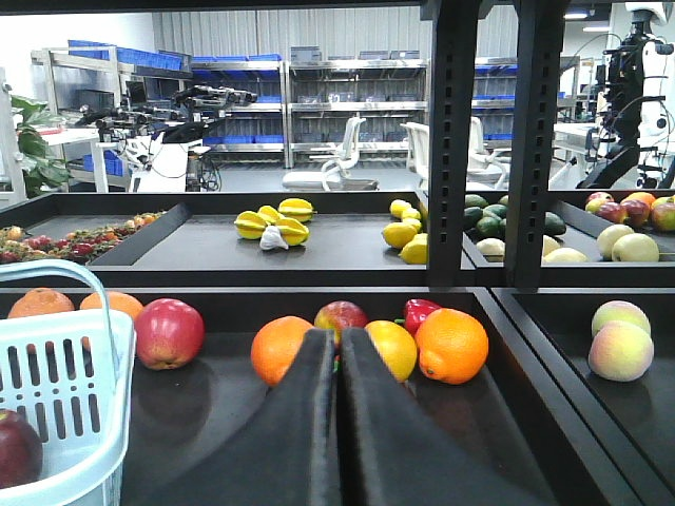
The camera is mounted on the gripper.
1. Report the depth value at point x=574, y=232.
139.7 cm
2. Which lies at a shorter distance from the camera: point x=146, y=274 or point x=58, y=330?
Point x=58, y=330
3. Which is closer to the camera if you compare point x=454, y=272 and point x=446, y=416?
Point x=446, y=416
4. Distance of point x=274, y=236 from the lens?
123.8 cm
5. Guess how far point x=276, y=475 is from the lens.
6.3 cm
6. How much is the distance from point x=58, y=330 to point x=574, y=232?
126.4 cm
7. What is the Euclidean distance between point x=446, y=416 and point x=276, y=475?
59.7 cm
